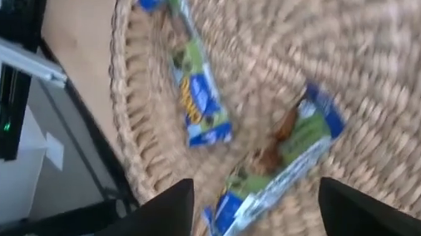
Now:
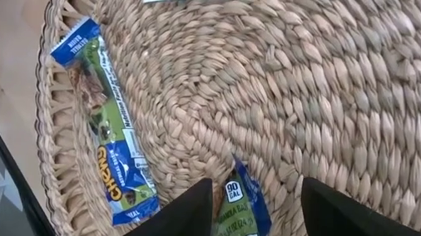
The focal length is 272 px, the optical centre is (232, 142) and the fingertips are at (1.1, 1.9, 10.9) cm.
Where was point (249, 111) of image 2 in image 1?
[321, 44]
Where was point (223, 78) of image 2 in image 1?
[299, 16]
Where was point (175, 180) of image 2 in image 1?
[245, 110]
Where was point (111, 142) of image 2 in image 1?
[194, 73]
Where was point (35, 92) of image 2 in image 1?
[110, 40]
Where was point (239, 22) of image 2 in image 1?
out of view
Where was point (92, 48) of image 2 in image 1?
out of view
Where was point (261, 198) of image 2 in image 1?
[332, 111]
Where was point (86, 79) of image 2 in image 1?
[171, 20]
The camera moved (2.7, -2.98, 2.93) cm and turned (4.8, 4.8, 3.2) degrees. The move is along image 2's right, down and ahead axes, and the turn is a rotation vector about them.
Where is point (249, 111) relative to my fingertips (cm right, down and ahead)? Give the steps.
Same point in image 1: (321, 44)
Lens distortion: small
Without the rotation = (321, 44) rotated by (-4.8, -4.8, -3.2) degrees = (290, 67)
Shift in y = 67 − 111 = -44 px
Pixels from centre = 67 − 142 = -75 px
Depth = (focal length × move down − pixels from centre × move ahead) ÷ shift = (272 × (-2.98) − (-75) × 2.93) ÷ (-44) = (-810.56 − (-219.75)) ÷ (-44) = -590.81 ÷ (-44) = 13.4 cm
Right of the camera = (x − centre x) × depth ÷ focal length = (249 − 232) × 13.4 ÷ 272 = 0.8 cm
Down from the camera = (y − centre y) × depth ÷ focal length = (111 − 142) × 13.4 ÷ 272 = -1.5 cm
From the fingertips = (right, down, depth) − fingertips = (0.8, -1.5, 13.4) − (1.1, 1.9, 10.9) = (-0.3, -3.4, 2.5) cm
Is that point where the fingertips would close? no
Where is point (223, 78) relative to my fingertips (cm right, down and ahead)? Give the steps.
Same point in image 1: (299, 16)
Lens distortion: small
Without the rotation = (299, 16) rotated by (-4.8, -4.8, -3.2) degrees = (267, 42)
Shift in x = 267 − 223 = 44 px
Pixels from centre = 267 − 232 = 35 px
Depth = (focal length × move right − pixels from centre × move ahead) ÷ shift = (272 × 2.7 − 35 × 2.93) ÷ 44 = (734.4 − 102.55) ÷ 44 = 631.85 ÷ 44 = 14.4 cm
Right of the camera = (x − centre x) × depth ÷ focal length = (223 − 232) × 14.4 ÷ 272 = -0.5 cm
Down from the camera = (y − centre y) × depth ÷ focal length = (78 − 142) × 14.4 ÷ 272 = -3.4 cm
From the fingertips = (right, down, depth) − fingertips = (-0.5, -3.4, 14.4) − (1.1, 1.9, 10.9) = (-1.6, -5.3, 3.5) cm
Is that point where the fingertips would close? no
